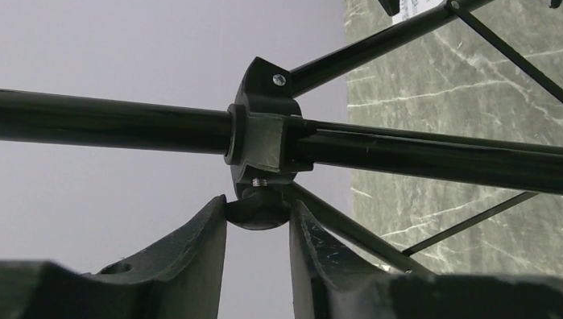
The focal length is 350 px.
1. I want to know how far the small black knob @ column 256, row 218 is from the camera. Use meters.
0.138 m
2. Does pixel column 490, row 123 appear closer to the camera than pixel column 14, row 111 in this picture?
no
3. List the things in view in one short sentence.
In view are a black tubular stand with a joint and a knob, two gripper fingers, a plain pale wall and a grey marble-patterned floor.
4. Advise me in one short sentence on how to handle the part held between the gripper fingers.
Grip it firmly on both sides and turn it slowly, without pulling on the stand.
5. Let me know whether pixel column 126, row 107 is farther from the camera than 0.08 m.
yes
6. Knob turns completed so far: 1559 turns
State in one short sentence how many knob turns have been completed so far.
So far, 1559 turns have been completed.
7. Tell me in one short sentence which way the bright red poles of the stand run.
The stand's poles are black, not red, with the main one running across the photo from left to right.
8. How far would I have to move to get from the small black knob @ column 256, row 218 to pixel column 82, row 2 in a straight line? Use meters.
0.552 m
